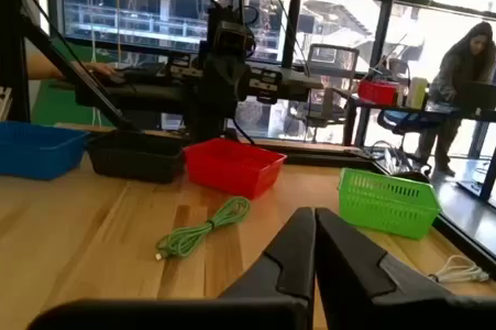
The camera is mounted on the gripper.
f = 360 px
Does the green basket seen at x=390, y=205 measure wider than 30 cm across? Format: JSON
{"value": false}
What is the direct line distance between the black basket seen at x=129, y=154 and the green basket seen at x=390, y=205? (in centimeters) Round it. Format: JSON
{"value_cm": 42}
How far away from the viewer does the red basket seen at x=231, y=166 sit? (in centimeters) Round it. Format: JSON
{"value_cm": 58}
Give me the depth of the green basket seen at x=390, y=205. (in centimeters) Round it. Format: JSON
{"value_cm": 52}
